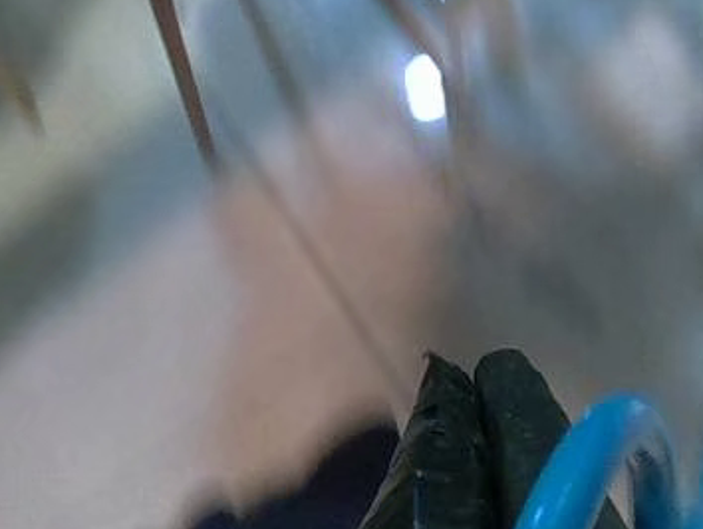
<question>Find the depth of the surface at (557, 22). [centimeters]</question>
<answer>97.4 centimeters.</answer>
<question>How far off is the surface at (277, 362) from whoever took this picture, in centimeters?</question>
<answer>90.9 centimeters.</answer>
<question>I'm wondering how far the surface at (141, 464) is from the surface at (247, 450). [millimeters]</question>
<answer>132 millimeters.</answer>
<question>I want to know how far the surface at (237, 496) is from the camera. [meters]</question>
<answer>0.850 meters.</answer>
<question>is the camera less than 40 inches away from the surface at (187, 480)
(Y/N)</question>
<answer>Y.</answer>
